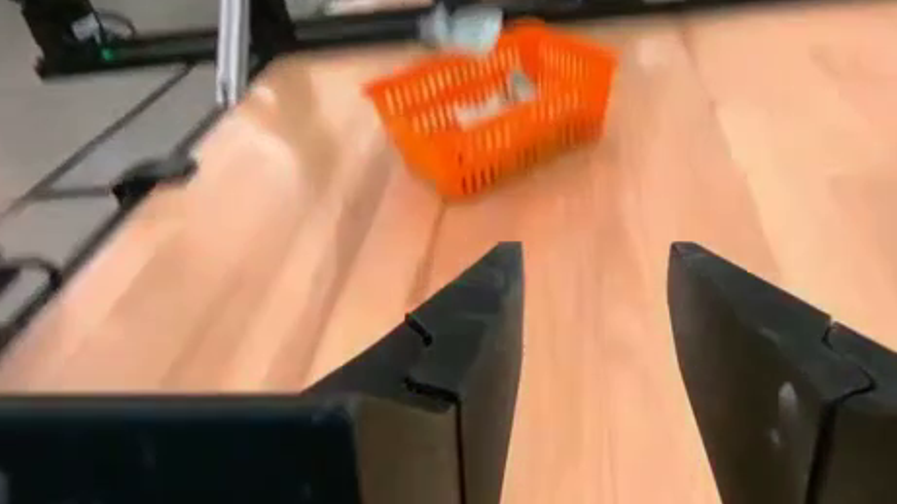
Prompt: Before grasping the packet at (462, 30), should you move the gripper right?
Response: no

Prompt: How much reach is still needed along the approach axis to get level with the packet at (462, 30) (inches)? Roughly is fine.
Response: 12

